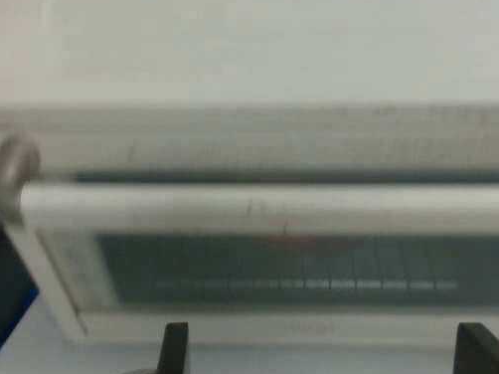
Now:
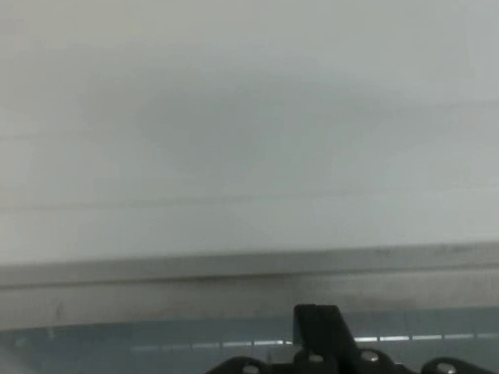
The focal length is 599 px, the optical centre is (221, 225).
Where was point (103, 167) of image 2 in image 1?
[168, 58]
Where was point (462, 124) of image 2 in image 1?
[405, 42]
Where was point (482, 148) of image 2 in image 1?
[416, 55]
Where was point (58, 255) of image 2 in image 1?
[138, 104]
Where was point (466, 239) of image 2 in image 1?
[401, 103]
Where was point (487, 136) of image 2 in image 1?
[420, 49]
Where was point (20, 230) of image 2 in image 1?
[113, 90]
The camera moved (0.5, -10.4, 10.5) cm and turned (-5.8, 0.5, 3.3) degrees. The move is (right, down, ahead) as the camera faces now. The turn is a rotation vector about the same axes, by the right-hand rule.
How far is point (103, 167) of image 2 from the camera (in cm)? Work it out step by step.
Match in image 1: (168, 58)
Lens distortion: small
Corrected for the turn = (168, 58) rotated by (5.8, -0.5, -3.3) degrees = (149, -6)
Disparity in y = -6 - 167 = -173 px
Pixels from centre = -6 - 225 = -231 px
Depth = (focal length * move down - pixels from centre * move ahead) / disparity = (599 * (-10.4) - (-231) * 10.5) / (-173) = (-6229.6 - (-2425.5)) / (-173) = -3804.1 / (-173) = 22.0 cm
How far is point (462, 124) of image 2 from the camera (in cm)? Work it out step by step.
Match in image 1: (405, 42)
Lens distortion: small
Corrected for the turn = (405, 42) rotated by (5.8, -0.5, -3.3) degrees = (393, -37)
Disparity in y = -37 - 124 = -161 px
Pixels from centre = -37 - 225 = -262 px
Depth = (focal length * move down - pixels from centre * move ahead) / disparity = (599 * (-10.4) - (-262) * 10.5) / (-161) = (-6229.6 - (-2751)) / (-161) = -3478.6 / (-161) = 21.6 cm
